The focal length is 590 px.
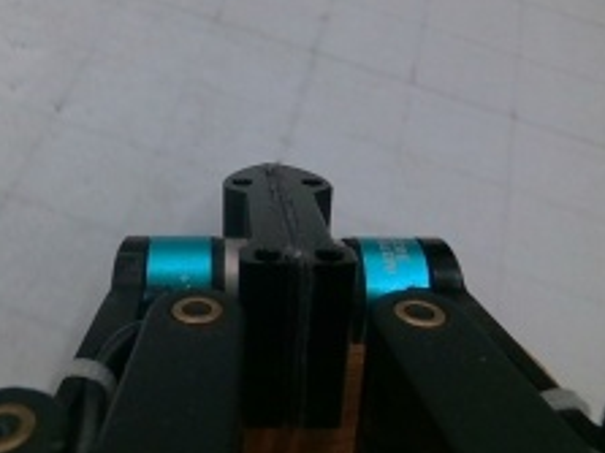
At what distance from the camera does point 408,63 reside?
14.3cm

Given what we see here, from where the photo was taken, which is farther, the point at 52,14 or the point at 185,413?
the point at 52,14

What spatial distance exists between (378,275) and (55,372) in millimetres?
56

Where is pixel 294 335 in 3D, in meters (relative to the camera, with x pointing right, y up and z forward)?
(-0.001, -0.014, 0.076)

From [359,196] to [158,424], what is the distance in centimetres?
8.0

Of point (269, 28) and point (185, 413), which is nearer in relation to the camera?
point (185, 413)

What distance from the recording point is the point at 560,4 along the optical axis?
6.43 inches

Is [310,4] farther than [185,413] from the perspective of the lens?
Yes

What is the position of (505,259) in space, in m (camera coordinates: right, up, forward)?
(0.040, -0.006, 0.126)

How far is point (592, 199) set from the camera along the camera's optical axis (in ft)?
0.452

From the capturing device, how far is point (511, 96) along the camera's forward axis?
145 mm

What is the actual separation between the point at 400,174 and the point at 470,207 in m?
0.016

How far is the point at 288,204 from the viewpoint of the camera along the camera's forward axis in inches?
3.42

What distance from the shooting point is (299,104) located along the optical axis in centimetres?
13.0

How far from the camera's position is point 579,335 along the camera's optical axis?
0.123m

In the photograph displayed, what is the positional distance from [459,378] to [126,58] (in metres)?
0.098

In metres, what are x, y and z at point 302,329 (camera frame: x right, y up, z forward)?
(0.000, -0.013, 0.076)

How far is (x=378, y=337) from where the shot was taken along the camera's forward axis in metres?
0.069

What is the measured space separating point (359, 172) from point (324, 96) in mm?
20

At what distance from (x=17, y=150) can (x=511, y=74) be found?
11.5 centimetres

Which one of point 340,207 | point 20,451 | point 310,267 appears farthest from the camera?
point 340,207

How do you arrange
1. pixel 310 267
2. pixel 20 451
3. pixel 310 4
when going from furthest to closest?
1. pixel 310 4
2. pixel 310 267
3. pixel 20 451

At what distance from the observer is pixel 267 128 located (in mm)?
126
